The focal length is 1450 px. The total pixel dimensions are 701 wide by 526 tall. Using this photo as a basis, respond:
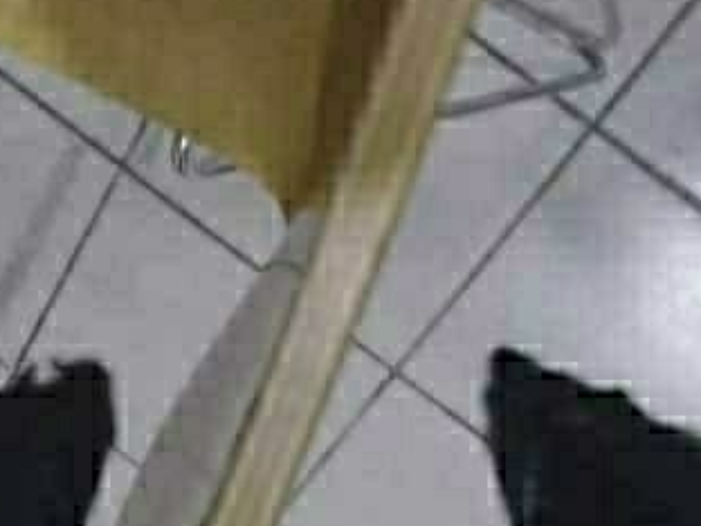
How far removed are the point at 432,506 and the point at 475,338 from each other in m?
0.19

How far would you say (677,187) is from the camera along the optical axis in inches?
41.14

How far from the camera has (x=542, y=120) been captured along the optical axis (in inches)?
41.65

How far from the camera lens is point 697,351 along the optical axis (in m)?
1.10

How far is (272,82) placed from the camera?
0.60m

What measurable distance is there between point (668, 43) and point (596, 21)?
51mm

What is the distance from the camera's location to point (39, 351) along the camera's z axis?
1.35 meters

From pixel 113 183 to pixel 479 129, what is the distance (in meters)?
0.33

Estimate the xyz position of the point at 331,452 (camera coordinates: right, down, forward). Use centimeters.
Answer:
(-1.7, 16.9, 128.5)

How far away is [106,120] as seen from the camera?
118.6cm

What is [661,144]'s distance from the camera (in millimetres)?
1034

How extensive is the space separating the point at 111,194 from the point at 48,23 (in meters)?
0.60

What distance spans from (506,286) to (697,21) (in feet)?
0.88

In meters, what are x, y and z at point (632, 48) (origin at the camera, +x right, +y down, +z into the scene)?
(0.195, -0.148, 1.004)

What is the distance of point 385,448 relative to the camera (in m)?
1.26

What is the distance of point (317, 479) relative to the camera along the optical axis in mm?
1305

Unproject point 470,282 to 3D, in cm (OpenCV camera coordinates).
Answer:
(9.5, 1.5, 114.8)

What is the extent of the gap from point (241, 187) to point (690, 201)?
1.176 ft
